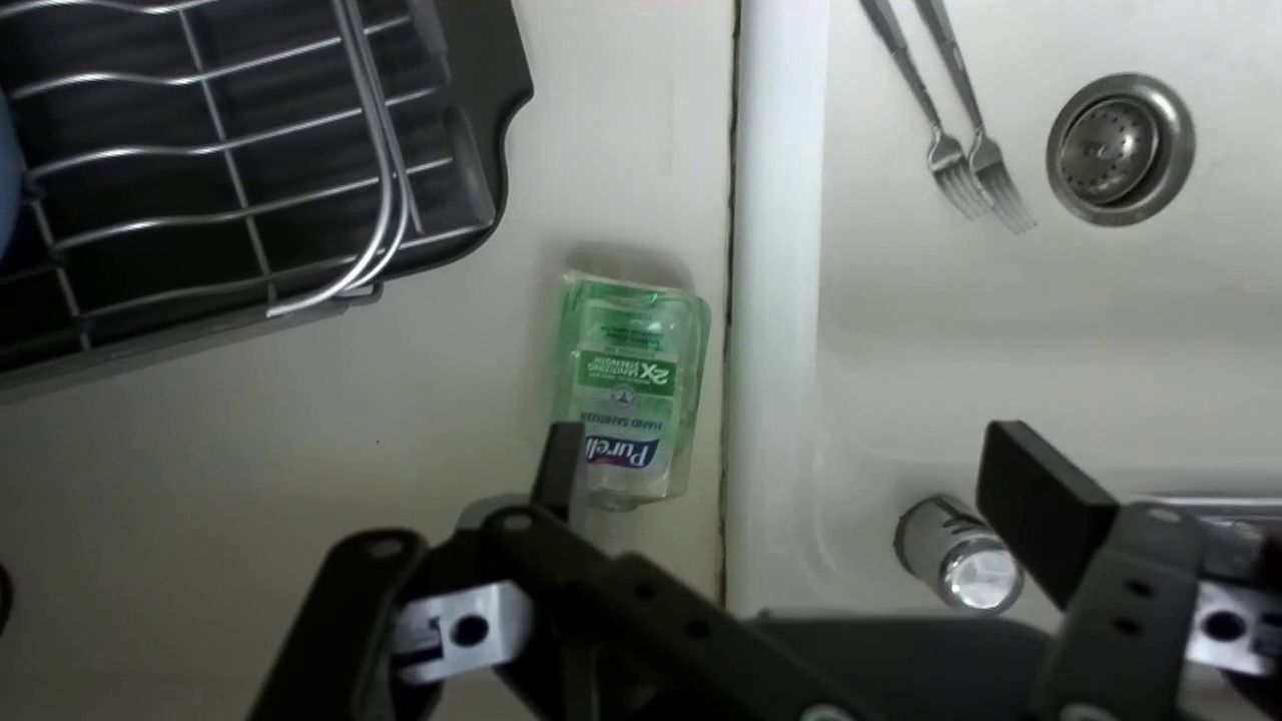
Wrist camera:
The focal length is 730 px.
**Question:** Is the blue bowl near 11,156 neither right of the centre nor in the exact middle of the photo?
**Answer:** Yes

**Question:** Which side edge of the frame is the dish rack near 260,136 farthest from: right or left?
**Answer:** Right

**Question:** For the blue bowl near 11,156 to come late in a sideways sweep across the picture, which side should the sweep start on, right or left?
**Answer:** Right

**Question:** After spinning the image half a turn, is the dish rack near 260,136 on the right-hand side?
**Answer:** Yes

